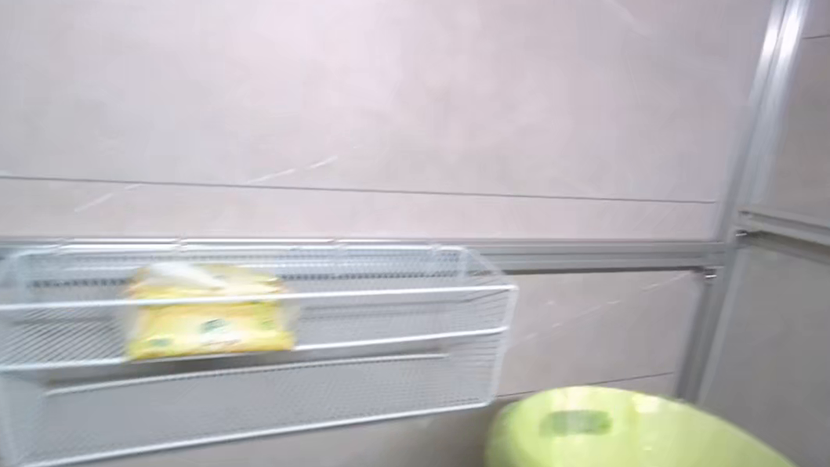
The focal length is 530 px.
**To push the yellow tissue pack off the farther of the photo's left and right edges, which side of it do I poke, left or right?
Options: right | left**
left

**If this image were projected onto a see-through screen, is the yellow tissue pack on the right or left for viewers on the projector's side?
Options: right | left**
left

